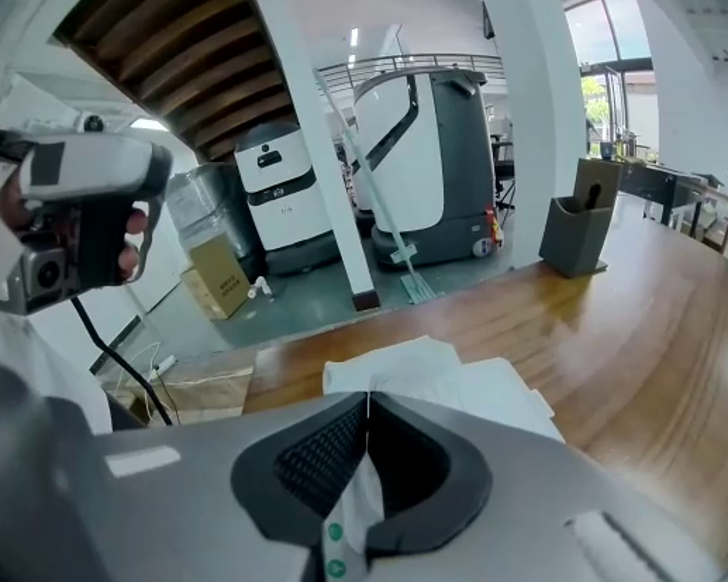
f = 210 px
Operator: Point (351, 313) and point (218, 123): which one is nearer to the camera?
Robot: Point (351, 313) is closer.
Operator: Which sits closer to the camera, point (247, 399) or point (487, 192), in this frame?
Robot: Point (247, 399) is nearer the lens.
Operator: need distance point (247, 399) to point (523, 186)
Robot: It's about 113.1 centimeters.
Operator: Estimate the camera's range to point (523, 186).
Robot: The depth is 73.4 centimeters.
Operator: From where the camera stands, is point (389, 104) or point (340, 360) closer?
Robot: Point (340, 360) is closer to the camera.
